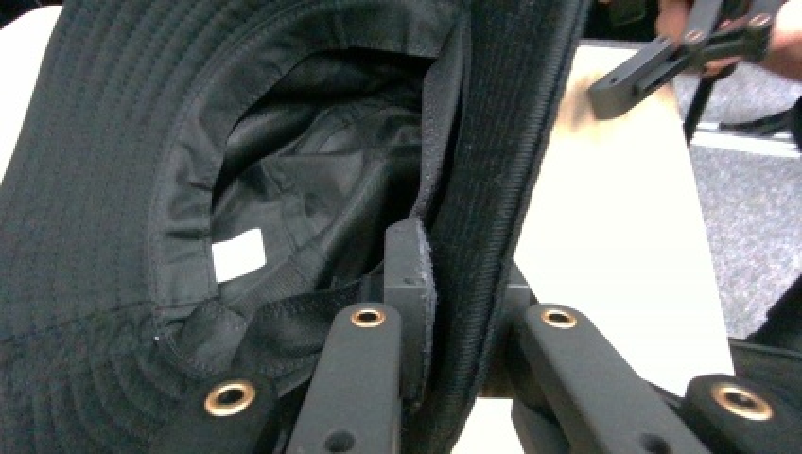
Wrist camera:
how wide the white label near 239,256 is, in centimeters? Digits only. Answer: 2.9
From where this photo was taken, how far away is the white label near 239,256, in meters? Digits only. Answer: 0.229
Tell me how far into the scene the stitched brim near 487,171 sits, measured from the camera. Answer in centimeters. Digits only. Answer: 8.4
